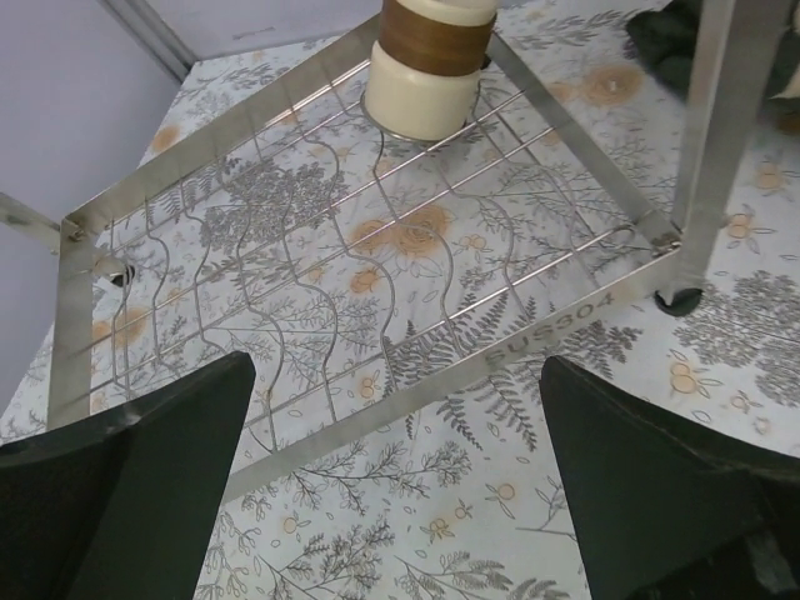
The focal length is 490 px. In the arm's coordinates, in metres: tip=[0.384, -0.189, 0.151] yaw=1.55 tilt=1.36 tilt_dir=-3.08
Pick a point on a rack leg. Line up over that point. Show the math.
Rack leg: pixel (740, 30)
Spot straight below the gripper: (484, 451)
Gap right in the image ~ 0.110 m
Gap up in the image ~ 0.074 m
Image right, in the arm's axes = (cos(yaw), sin(yaw)) = (cos(1.55), sin(1.55)) = (0.021, 1.000)
Image up, in the arm's axes = (-sin(yaw), cos(yaw)) = (-1.000, 0.021)
Move = gap right * image right + gap up * image up = 0.110 * (0.021, 1.000) + 0.074 * (-1.000, 0.021) = (-0.072, 0.112) m
Goal = tip + move = (0.384, -0.189) + (-0.072, 0.112) = (0.312, -0.077) m
Distance to move = sqrt((-0.072)**2 + 0.112**2) = 0.133 m
Lined up already (within 0.02 m)? 0.133 >= 0.02, so no
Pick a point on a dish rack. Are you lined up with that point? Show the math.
Dish rack: pixel (284, 205)
Spot straight below the gripper: (484, 451)
Gap right in the image ~ -0.160 m
Gap up in the image ~ 0.219 m
Image right, in the arm's axes = (cos(yaw), sin(yaw)) = (cos(1.55), sin(1.55)) = (0.021, 1.000)
Image up, in the arm's axes = (-sin(yaw), cos(yaw)) = (-1.000, 0.021)
Move = gap right * image right + gap up * image up = -0.160 * (0.021, 1.000) + 0.219 * (-1.000, 0.021) = (-0.222, -0.155) m
Goal = tip + move = (0.384, -0.189) + (-0.222, -0.155) = (0.162, -0.344) m
Distance to move = sqrt((-0.222)**2 + (-0.155)**2) = 0.271 m
Lined up (within 0.02 m)? 0.271 >= 0.02, so no
